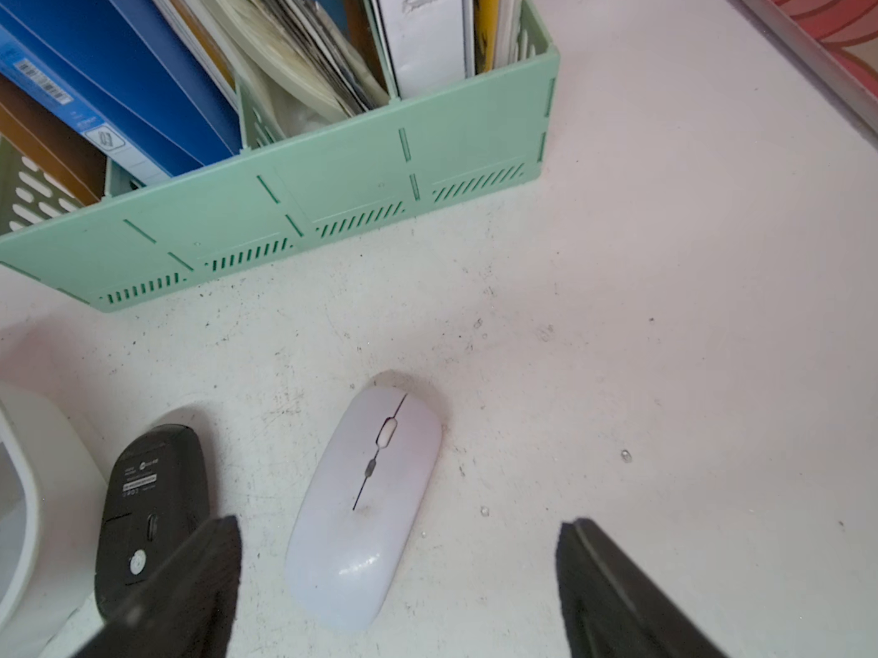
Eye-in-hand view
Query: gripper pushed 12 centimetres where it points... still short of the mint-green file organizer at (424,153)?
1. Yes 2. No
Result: 1. Yes
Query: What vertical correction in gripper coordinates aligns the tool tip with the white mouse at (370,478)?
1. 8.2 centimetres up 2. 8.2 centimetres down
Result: 2. 8.2 centimetres down
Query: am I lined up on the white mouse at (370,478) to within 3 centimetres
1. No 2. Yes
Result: 1. No
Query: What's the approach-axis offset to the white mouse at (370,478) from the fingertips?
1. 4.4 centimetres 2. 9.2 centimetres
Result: 2. 9.2 centimetres
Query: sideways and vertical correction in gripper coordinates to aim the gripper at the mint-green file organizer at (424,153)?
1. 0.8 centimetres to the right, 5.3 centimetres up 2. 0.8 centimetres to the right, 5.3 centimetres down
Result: 1. 0.8 centimetres to the right, 5.3 centimetres up
